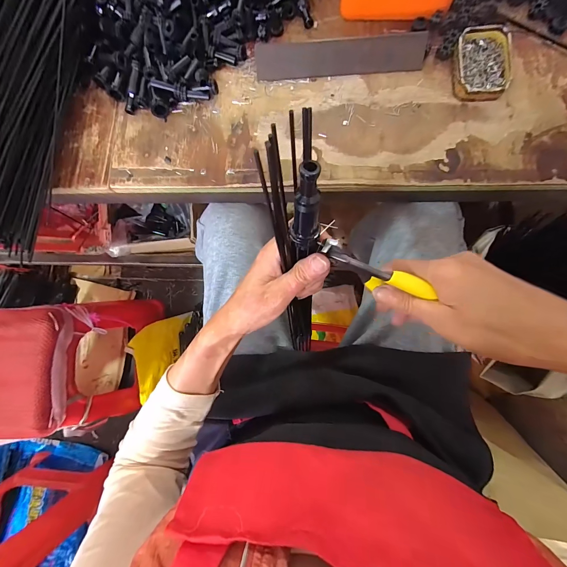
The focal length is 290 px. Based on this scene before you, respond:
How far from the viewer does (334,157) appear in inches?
14.90

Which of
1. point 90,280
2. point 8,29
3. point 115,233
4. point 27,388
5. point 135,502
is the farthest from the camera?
point 90,280

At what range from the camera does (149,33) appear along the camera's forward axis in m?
0.378

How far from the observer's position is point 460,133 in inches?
14.38

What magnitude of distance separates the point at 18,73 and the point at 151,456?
1.591 feet

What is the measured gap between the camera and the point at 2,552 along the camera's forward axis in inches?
27.23

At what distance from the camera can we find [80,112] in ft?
1.361

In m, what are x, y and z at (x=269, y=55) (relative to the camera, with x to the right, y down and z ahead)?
(-0.019, -0.303, 0.385)

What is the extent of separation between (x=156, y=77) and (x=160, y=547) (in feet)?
1.657

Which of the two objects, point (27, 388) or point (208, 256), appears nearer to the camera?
point (208, 256)

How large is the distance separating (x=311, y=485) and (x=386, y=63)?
483 mm

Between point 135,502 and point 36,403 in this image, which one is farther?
point 36,403

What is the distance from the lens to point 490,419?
0.786 m

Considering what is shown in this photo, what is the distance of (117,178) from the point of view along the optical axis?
1.296 feet

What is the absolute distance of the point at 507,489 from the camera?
502mm

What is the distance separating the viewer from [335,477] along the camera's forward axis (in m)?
0.227

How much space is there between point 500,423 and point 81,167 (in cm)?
109.5

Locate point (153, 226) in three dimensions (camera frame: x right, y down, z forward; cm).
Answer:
(-43.1, -18.9, 96.2)

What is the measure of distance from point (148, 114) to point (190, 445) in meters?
0.442

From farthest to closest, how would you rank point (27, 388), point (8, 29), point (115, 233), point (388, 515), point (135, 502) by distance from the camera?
point (115, 233) → point (27, 388) → point (8, 29) → point (135, 502) → point (388, 515)

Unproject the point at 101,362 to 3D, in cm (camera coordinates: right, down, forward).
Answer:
(-68.5, 29.6, 108.8)

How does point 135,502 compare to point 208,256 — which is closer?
point 135,502

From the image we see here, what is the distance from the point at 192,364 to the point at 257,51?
0.404 m
